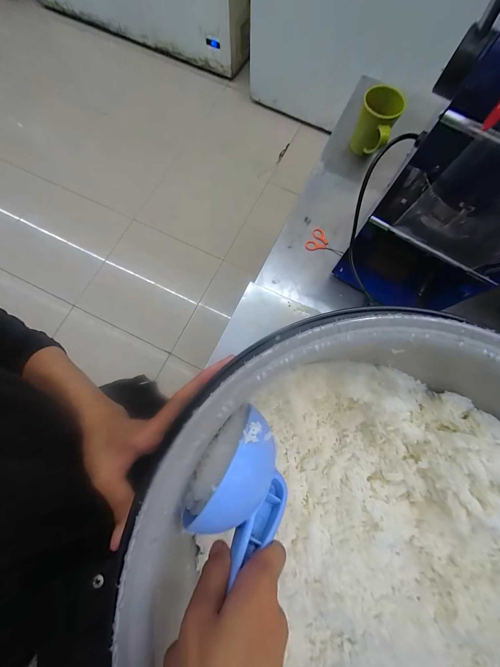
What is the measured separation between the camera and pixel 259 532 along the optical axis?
188 millimetres

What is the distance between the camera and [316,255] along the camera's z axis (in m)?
0.575

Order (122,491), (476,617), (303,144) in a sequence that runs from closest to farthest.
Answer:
(122,491)
(476,617)
(303,144)

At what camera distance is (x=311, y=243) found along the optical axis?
0.574 m

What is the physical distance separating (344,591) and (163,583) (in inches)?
7.32

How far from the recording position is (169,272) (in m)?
1.691

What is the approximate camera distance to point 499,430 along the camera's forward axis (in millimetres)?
223

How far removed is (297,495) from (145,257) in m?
1.694

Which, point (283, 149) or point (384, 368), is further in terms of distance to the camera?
point (283, 149)

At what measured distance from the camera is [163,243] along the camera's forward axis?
5.190 ft

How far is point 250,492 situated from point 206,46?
241.7 centimetres

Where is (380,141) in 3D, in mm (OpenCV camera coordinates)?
(286, -421, 559)

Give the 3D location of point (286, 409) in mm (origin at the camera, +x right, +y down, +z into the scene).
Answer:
(42, 87, 291)

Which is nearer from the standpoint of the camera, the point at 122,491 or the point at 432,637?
the point at 122,491

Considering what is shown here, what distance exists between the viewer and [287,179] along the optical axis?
1693 mm

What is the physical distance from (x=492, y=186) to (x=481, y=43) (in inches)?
7.08

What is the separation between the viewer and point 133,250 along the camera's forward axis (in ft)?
5.374

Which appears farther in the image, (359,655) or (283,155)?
(283,155)

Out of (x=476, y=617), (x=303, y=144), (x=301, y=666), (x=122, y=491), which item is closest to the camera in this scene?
(x=122, y=491)

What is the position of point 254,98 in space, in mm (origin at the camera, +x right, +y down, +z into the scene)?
(29, -1668, 1808)

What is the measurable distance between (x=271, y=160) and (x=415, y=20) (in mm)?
825

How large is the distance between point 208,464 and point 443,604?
0.249 m

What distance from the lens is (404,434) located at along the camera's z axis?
25.6cm
